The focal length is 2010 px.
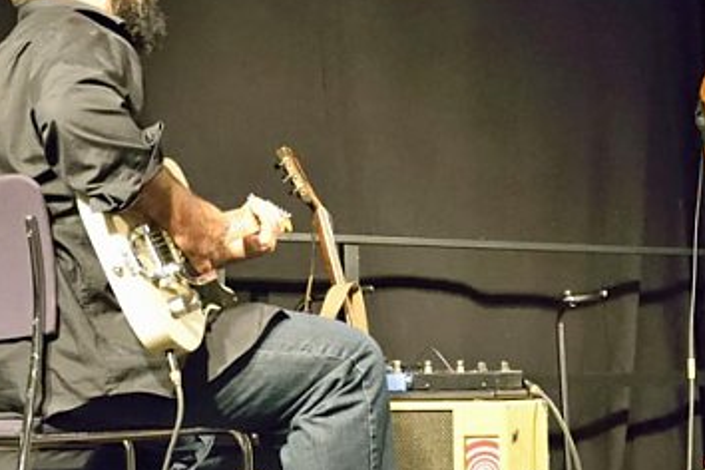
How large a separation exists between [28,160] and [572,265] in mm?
3189

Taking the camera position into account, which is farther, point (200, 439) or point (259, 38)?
point (259, 38)

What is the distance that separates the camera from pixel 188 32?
5340 mm

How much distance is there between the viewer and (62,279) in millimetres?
3270

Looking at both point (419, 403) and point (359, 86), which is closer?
point (419, 403)

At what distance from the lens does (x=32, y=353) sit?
10.3 feet

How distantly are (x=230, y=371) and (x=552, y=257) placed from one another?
3.05 m

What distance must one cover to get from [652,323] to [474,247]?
0.96 metres

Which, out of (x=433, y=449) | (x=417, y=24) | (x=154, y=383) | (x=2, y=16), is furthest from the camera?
(x=417, y=24)

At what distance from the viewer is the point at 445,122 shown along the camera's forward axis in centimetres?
593

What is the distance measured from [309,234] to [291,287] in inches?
6.2

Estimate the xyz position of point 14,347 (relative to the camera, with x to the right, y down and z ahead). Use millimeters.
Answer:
(-537, 179, 3248)

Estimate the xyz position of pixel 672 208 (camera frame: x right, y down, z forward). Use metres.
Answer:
(1.04, -0.09, 6.52)

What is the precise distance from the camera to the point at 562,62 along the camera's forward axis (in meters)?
6.25

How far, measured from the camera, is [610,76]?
6.37 metres

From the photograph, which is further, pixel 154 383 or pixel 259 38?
pixel 259 38

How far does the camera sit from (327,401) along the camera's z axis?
3.30 metres

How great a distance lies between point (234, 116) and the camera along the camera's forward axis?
5423 mm

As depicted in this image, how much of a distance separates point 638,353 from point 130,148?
136 inches

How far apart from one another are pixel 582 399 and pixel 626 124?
89 cm

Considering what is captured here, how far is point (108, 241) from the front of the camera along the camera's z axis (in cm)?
326

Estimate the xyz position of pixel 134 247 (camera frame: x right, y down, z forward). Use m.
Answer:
(-0.35, 0.02, 3.30)

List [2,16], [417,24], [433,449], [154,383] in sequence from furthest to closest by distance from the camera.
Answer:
[417,24] → [2,16] → [433,449] → [154,383]
